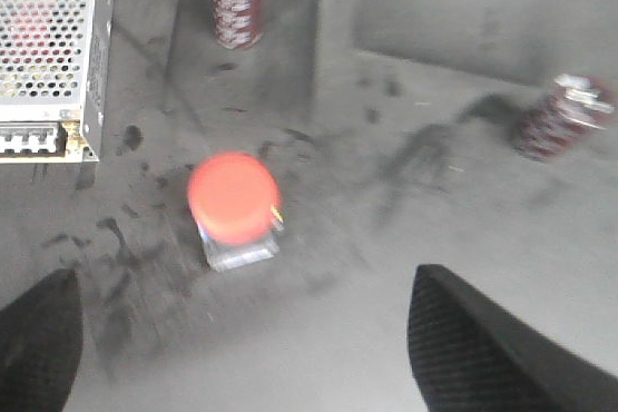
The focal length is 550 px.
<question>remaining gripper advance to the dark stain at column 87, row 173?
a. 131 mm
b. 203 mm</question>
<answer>b. 203 mm</answer>
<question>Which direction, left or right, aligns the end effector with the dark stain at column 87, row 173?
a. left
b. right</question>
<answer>a. left</answer>
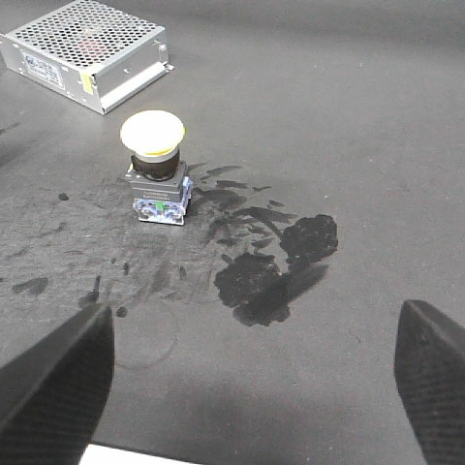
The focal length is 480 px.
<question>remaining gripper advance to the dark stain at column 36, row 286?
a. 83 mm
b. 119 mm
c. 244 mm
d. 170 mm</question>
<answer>d. 170 mm</answer>
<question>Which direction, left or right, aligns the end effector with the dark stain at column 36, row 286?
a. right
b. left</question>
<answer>b. left</answer>
